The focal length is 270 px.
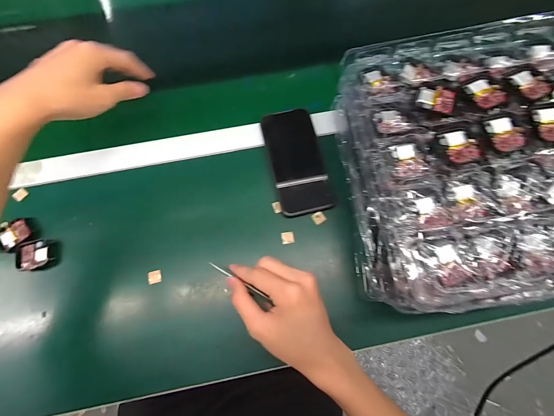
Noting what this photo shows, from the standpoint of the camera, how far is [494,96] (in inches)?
11.43

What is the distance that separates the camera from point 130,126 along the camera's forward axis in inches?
17.50

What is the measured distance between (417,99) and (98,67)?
36.3cm

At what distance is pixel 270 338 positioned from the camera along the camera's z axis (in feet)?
0.924

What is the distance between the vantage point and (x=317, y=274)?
1.174 feet

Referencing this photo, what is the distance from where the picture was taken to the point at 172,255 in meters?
0.489

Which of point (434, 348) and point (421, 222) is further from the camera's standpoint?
point (434, 348)

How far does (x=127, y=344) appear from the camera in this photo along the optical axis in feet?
1.424

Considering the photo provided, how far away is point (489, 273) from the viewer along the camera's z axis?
23.6cm

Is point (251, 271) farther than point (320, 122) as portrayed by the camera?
No

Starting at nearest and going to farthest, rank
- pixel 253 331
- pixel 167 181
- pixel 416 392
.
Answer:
1. pixel 253 331
2. pixel 167 181
3. pixel 416 392

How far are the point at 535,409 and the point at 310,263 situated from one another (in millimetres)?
1039

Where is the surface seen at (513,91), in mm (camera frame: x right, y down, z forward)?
(252, -124, 293)

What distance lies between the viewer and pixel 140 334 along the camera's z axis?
0.448m

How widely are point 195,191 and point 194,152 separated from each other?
87 mm

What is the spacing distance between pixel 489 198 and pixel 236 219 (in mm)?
369

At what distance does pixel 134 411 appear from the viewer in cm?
44.0

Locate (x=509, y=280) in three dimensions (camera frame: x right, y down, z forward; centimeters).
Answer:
(20.6, 6.4, 24.3)

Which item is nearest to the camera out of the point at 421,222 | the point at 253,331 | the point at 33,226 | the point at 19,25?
the point at 421,222

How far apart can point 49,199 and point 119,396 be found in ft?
0.992

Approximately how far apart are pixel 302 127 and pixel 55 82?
285 mm

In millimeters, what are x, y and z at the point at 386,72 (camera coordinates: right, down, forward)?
(128, -159, 322)

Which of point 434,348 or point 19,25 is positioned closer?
point 19,25
